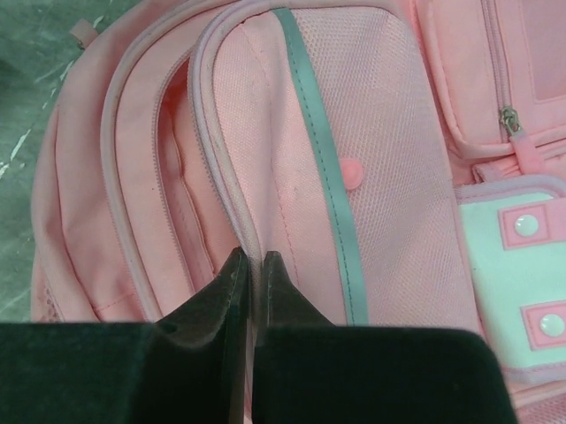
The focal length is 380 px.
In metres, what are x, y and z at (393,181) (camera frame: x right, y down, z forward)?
(0.052, -0.014, 0.181)

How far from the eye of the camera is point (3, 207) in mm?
247

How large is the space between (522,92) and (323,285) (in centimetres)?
16.8

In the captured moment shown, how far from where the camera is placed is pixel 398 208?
18.3cm

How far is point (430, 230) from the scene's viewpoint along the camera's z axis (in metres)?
0.20

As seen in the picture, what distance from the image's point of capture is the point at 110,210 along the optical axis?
182 millimetres

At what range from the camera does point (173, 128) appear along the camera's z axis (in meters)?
0.18

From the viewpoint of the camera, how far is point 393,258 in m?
0.18

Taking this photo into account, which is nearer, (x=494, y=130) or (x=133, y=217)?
(x=133, y=217)

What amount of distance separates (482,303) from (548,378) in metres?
0.06

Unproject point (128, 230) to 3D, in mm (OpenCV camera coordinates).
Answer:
(-74, 9, 181)

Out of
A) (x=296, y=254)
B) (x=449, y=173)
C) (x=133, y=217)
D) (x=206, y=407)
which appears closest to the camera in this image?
(x=206, y=407)

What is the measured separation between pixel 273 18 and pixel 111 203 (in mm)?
110

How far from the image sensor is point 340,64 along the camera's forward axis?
16.9 cm

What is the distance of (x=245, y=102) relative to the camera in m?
0.14

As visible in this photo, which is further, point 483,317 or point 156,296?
point 483,317

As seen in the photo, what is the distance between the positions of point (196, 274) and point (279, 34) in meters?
0.11

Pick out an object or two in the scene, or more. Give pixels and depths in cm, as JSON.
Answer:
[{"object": "student bag", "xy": [386, 132], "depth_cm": 17.9}]
